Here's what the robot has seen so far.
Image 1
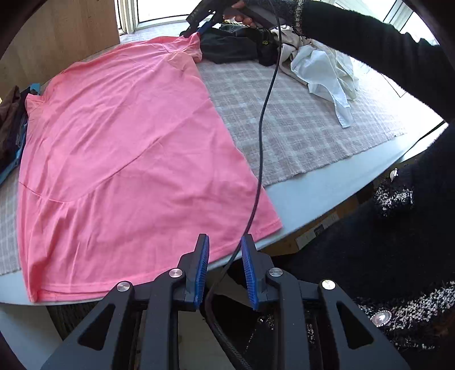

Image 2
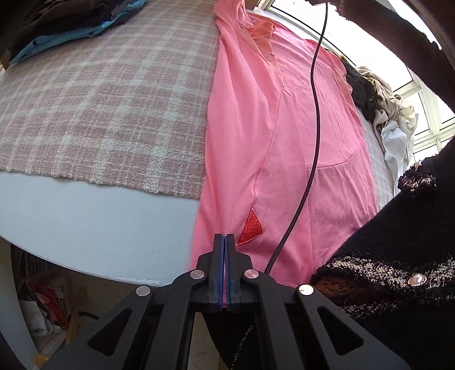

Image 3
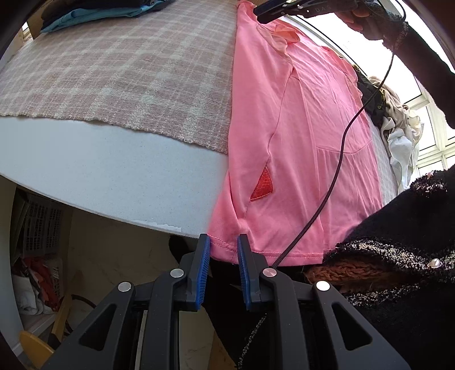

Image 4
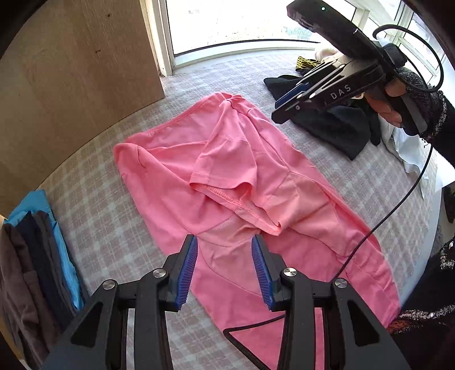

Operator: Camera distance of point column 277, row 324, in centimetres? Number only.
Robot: 15.8
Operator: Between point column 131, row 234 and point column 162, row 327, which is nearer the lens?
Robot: point column 162, row 327
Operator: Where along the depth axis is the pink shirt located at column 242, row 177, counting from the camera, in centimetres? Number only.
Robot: 22.3
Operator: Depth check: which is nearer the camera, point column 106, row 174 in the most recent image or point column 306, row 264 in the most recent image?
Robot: point column 306, row 264 in the most recent image
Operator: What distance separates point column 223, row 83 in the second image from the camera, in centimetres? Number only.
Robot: 16.8
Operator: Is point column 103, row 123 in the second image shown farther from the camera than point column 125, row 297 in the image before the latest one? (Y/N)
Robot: Y.
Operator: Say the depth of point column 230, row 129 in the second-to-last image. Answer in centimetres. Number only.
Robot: 15.6
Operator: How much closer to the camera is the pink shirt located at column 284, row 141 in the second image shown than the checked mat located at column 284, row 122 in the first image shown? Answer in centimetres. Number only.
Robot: 10.2
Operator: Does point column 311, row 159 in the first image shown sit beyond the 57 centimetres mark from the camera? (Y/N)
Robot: N.
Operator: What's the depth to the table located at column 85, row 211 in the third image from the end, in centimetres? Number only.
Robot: 10.7
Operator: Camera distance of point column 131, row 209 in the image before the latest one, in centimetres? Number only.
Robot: 11.6
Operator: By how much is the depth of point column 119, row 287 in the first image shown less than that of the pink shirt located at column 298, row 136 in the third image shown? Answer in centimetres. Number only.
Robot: 12.3
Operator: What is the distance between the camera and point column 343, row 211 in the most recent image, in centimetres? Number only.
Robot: 20.6
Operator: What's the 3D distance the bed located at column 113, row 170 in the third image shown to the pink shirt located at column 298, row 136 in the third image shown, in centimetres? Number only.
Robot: 19.3
